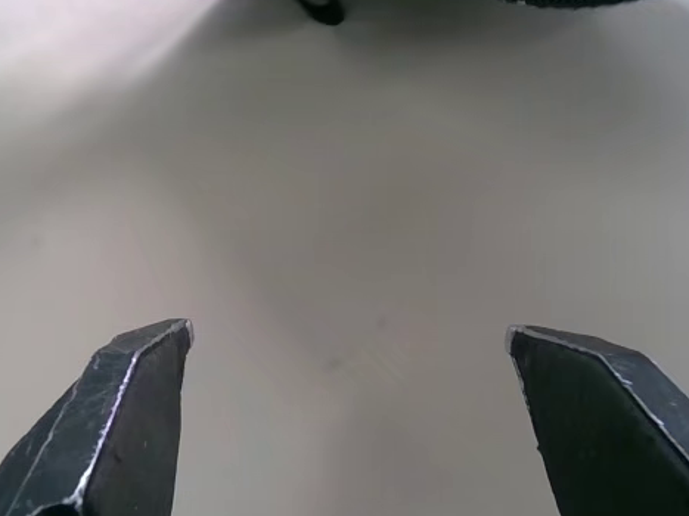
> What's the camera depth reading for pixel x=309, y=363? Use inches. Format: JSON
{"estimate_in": 5.7}
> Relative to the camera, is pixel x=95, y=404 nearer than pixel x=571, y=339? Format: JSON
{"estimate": true}
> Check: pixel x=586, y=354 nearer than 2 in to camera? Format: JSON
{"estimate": false}
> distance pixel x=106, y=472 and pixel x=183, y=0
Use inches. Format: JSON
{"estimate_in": 9.4}
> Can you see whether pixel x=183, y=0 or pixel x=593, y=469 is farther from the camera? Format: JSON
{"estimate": "pixel x=183, y=0"}
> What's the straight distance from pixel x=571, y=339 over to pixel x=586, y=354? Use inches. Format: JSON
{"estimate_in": 0.3}
